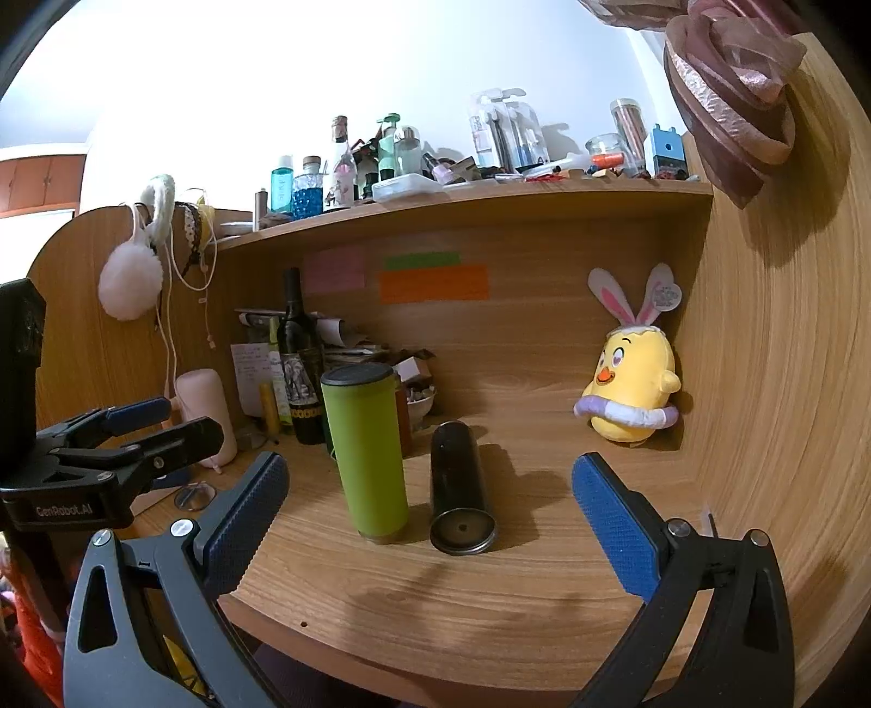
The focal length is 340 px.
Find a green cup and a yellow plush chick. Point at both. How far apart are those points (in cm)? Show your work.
Green cup: at (358, 391), depth ≈ 26.4 cm
Yellow plush chick: at (636, 374), depth ≈ 39.4 cm
Gap in the image plane ≈ 33.8 cm
Depth gap = 39.4 - 26.4 = 13.0 cm
Distance = √(gap in the image plane² + depth gap²) = √(33.8² + 13.0²) = 36.2 cm
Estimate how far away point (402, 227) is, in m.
0.516
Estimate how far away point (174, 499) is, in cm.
35.1
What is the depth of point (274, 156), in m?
0.643
